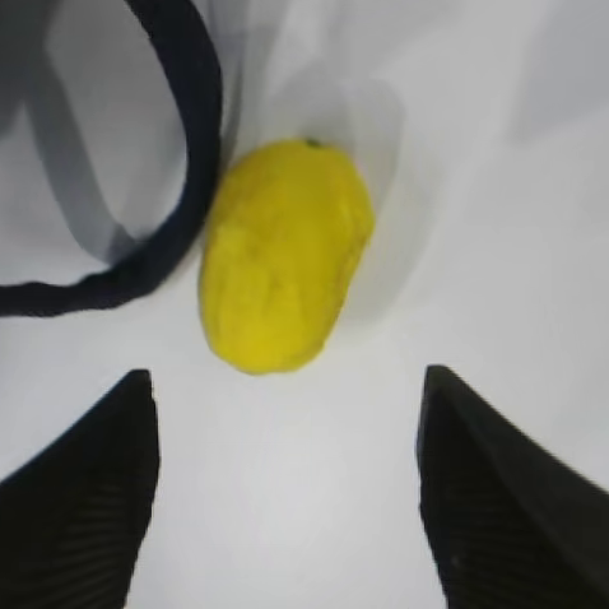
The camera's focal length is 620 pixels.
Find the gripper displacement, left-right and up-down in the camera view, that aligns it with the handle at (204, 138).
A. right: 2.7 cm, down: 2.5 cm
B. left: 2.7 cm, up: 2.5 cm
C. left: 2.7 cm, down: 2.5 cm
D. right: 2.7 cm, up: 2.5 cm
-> B.
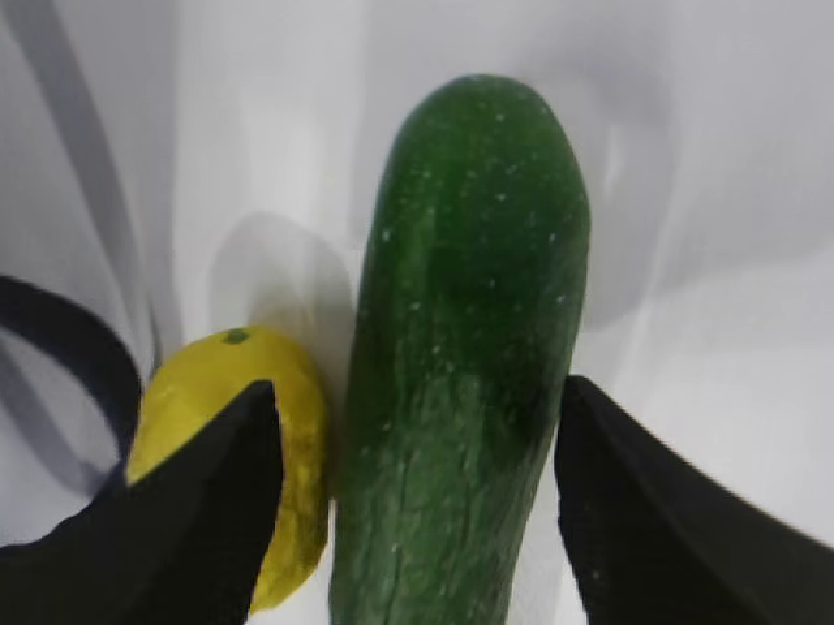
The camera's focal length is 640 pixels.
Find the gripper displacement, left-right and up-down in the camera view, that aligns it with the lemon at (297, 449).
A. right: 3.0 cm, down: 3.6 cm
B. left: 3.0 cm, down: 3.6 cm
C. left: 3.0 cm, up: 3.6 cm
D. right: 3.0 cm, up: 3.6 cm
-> B.
